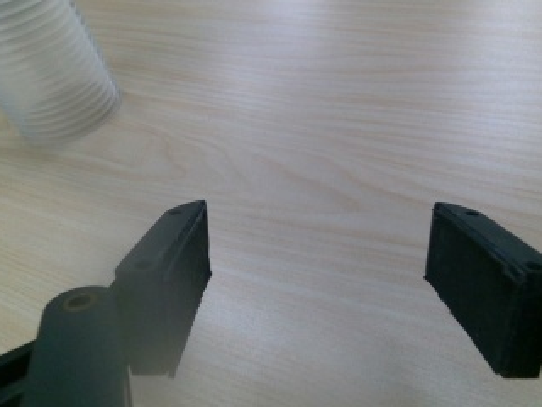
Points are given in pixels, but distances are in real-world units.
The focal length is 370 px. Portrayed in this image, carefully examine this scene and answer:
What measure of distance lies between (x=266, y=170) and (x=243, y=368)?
0.101 meters

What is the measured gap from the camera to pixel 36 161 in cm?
22.9

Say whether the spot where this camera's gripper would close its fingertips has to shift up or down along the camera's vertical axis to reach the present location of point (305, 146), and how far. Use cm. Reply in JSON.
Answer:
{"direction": "up", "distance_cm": 3.8}

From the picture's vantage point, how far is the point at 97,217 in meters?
0.194

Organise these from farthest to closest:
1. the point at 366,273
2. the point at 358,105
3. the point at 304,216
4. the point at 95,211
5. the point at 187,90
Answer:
1. the point at 187,90
2. the point at 358,105
3. the point at 95,211
4. the point at 304,216
5. the point at 366,273

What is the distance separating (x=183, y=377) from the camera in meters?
0.139

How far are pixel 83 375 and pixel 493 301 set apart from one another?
2.93 inches

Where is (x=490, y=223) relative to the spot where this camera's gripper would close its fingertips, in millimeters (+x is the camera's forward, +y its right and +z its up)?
(-26, 39, 2)

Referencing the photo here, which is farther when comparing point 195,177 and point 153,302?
point 195,177

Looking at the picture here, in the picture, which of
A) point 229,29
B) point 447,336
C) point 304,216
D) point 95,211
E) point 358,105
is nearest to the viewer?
point 447,336

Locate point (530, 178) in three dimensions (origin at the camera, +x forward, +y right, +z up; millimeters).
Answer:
(172, 126, 12)

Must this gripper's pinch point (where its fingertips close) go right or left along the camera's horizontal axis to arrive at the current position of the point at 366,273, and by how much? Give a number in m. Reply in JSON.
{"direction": "right", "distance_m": 0.027}

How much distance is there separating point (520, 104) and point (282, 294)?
0.577 feet

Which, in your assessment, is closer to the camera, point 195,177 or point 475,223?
point 475,223

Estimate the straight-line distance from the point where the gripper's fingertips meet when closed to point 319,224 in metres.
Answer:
0.061

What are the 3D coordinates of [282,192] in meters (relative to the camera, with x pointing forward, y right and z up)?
(0.188, 0.006, 0.006)

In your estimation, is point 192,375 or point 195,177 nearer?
point 192,375

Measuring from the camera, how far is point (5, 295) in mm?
172

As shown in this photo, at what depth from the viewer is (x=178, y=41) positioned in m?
0.300

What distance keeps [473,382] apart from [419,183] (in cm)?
9.1

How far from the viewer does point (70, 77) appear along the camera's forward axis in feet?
0.716

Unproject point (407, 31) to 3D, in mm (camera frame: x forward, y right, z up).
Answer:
(267, 101, 127)

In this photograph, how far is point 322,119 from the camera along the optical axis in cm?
21.8

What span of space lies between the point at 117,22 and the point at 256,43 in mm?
144

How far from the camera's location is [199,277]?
0.096 meters

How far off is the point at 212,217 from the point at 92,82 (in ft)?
0.410

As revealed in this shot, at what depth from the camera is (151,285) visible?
0.233ft
